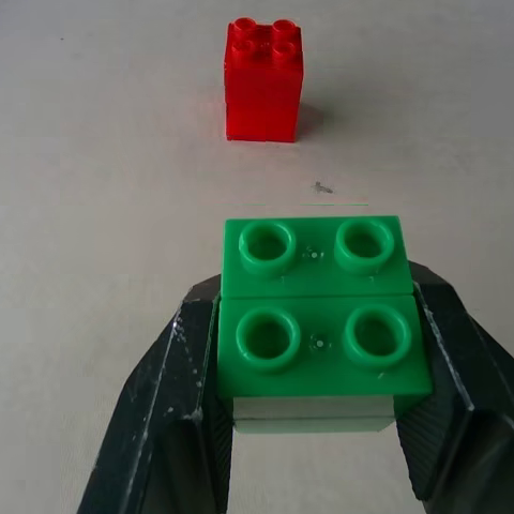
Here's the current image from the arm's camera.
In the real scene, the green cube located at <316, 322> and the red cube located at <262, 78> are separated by 110 mm, point to point.
